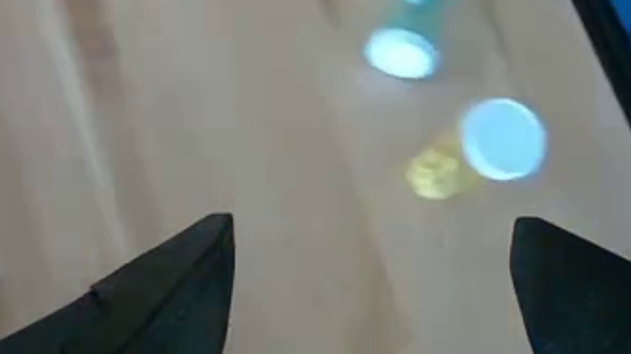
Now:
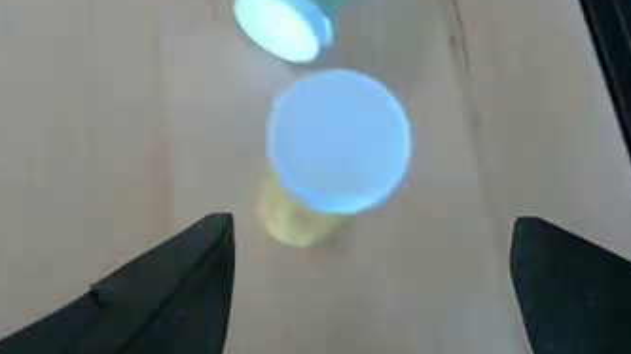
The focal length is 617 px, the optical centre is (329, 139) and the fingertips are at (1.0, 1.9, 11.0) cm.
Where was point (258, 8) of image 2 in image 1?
[385, 50]
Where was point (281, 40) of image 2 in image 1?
[404, 67]
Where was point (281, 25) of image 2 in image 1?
[408, 60]
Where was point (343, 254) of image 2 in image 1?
[472, 204]
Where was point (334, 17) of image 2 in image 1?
[436, 47]
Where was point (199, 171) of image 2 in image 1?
[368, 163]
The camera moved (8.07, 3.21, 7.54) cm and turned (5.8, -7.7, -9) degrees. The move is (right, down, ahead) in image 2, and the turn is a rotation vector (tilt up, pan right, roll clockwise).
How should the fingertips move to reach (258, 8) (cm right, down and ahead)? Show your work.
Match in image 1: (385, 50)
Lens distortion: small
Corrected for the turn = (385, 50) rotated by (-5.8, 7.7, 9) degrees = (478, 128)
Shift in x = 478 - 258 = 220 px
Pixels from centre = 478 - 329 = 149 px
Depth = (focal length * move right - pixels from centre * move ahead) / shift = (617 * 8.07 - 149 * 7.54) / 220 = (4979.19 - 1123.46) / 220 = 3855.73 / 220 = 17.5 cm
Right of the camera = (x - centre x) * depth / focal length = (258 - 329) * 17.5 / 617 = -2.0 cm
Down from the camera = (y - centre y) * depth / focal length = (8 - 139) * 17.5 / 617 = -3.7 cm
Offset = (right, down, depth) - fingertips = (-2.0, -3.7, 17.5) - (1.0, 1.9, 11.0) = (-3.0, -5.6, 6.5) cm
Between the fingers? no
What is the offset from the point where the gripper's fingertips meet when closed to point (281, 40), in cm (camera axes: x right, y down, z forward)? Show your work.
Match in image 1: (404, 67)
Lens distortion: small
Corrected for the turn = (404, 67) rotated by (-5.8, 7.7, 9) degrees = (495, 148)
Shift in x = 495 - 281 = 214 px
Pixels from centre = 495 - 329 = 166 px
Depth = (focal length * move right - pixels from centre * move ahead) / shift = (617 * 8.07 - 166 * 7.54) / 214 = (4979.19 - 1251.64) / 214 = 3727.55 / 214 = 17.4 cm
Right of the camera = (x - centre x) * depth / focal length = (281 - 329) * 17.4 / 617 = -1.4 cm
Down from the camera = (y - centre y) * depth / focal length = (40 - 139) * 17.4 / 617 = -2.8 cm
Offset = (right, down, depth) - fingertips = (-1.4, -2.8, 17.4) - (1.0, 1.9, 11.0) = (-2.4, -4.7, 6.4) cm
Between the fingers? no
